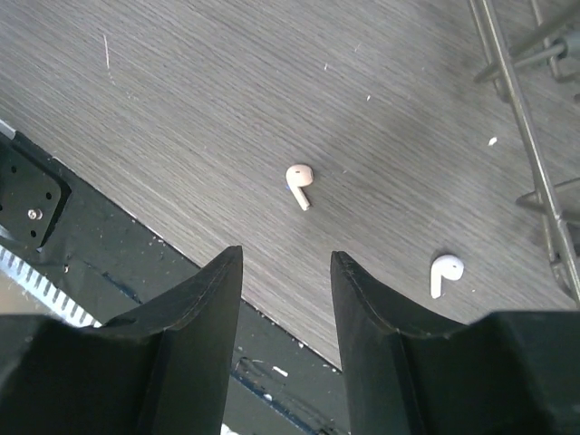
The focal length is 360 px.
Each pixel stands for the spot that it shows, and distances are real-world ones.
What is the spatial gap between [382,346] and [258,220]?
20.0 cm

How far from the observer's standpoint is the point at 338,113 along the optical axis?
23.3 centimetres

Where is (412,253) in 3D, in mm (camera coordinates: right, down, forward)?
(81, 24, 237)

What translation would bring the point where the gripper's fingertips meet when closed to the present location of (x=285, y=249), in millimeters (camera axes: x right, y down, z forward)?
(-1, 6, 110)

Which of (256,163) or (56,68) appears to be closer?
(256,163)

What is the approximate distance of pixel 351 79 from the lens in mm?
227

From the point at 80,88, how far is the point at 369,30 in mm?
224

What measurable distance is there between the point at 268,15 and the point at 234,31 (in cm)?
2.6

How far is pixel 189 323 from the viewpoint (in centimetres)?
7.5

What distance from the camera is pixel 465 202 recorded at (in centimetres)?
22.4

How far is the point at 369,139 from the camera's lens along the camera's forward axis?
231mm

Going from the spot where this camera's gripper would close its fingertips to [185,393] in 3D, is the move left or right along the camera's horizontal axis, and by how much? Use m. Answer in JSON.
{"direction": "left", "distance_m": 0.019}

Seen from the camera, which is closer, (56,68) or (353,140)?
(353,140)

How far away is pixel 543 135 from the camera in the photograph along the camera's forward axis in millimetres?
206

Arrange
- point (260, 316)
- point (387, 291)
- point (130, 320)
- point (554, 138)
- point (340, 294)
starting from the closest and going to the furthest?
1. point (130, 320)
2. point (387, 291)
3. point (340, 294)
4. point (554, 138)
5. point (260, 316)

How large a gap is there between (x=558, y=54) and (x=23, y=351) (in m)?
0.249

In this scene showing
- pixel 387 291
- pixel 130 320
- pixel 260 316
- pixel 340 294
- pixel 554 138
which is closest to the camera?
pixel 130 320

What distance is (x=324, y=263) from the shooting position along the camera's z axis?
25.4cm

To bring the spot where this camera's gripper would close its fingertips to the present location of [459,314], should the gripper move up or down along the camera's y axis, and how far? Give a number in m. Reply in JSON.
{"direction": "down", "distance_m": 0.047}

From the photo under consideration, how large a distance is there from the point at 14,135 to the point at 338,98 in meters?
0.276

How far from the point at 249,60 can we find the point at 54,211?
0.672 ft

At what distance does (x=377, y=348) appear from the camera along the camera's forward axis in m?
0.070

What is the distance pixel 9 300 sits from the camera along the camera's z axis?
33.7 centimetres

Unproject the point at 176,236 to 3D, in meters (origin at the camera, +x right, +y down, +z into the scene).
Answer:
(-0.091, 0.015, 0.279)

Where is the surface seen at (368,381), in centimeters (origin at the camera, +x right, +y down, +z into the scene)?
(1.7, 3.7, 7.9)

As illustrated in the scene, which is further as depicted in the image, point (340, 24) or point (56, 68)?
point (56, 68)

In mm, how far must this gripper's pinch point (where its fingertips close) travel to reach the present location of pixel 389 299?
65
